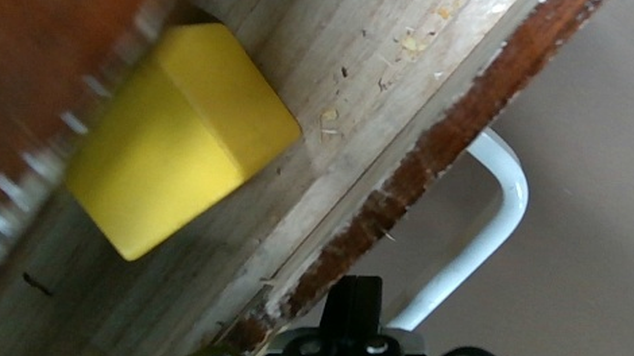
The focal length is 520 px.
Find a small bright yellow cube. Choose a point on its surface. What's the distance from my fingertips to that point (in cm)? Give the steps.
Where the fingertips would meet: at (355, 307), depth ≈ 16.4 cm
Small bright yellow cube: at (197, 120), depth ≈ 11.7 cm
Forward = object depth − fingertip depth = 11.7 − 16.4 = -4.7 cm
Right of the fingertips ≈ -3.2 cm
Down from the fingertips ≈ -6.0 cm
Distance = √(forward² + right² + down²) = √((-4.7)² + (-3.2)² + (-6.0)²) = 8.3 cm
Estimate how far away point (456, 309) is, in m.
0.32
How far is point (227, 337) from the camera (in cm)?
14.0
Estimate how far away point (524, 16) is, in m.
0.10
